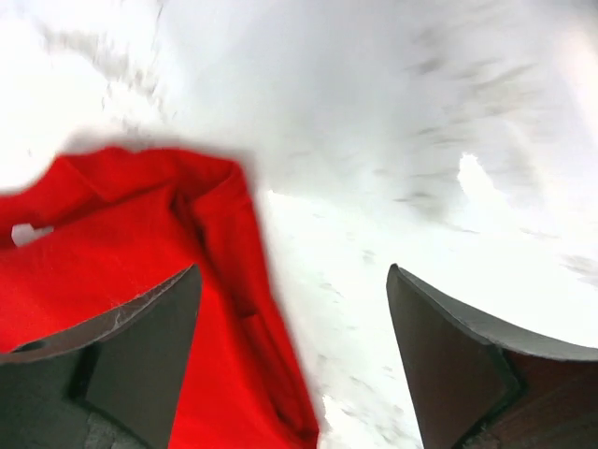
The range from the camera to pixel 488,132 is 15.7 centimetres.
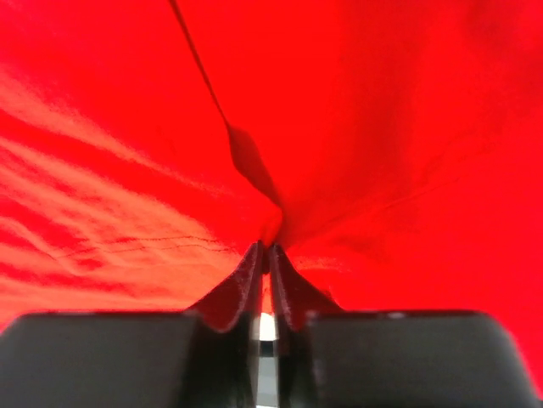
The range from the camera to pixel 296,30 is 9.1 centimetres.
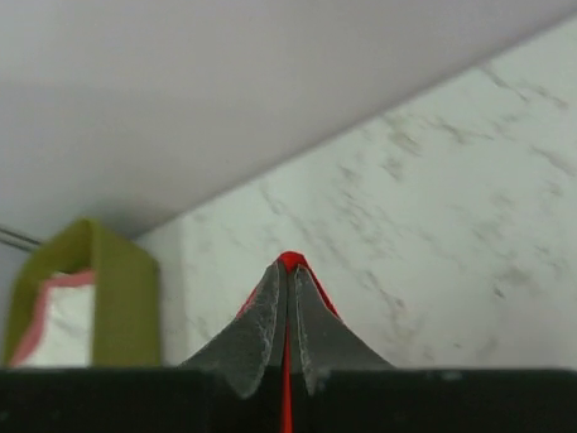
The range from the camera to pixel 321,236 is 78.8 centimetres.
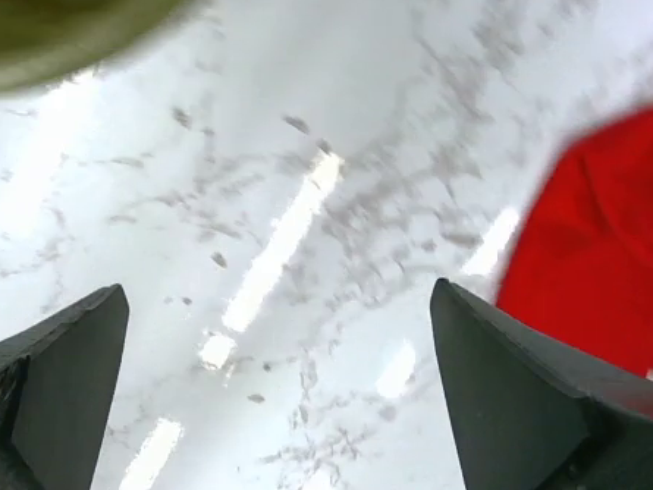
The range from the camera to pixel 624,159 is 34.5 centimetres.
